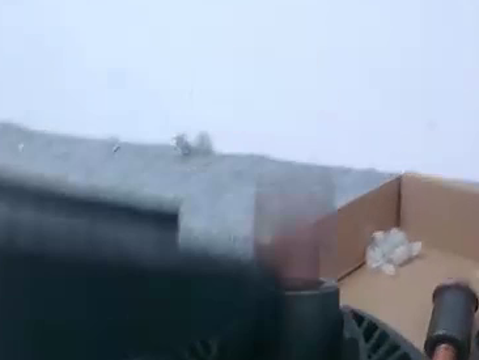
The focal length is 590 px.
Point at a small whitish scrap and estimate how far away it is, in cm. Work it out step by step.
Position in the image: (390, 249)
Opposite edges: (382, 271), (402, 231)
Span in the image = √((402 − 382)² + (271 − 231)²) = 45 px
Actual span ≈ 2.3 cm
Depth = focal length × actual span ÷ span in the image = 590 × 2.3 ÷ 45 = 30.2 cm
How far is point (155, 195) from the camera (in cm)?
41.6
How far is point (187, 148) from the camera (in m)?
0.50
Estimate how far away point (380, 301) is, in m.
0.27
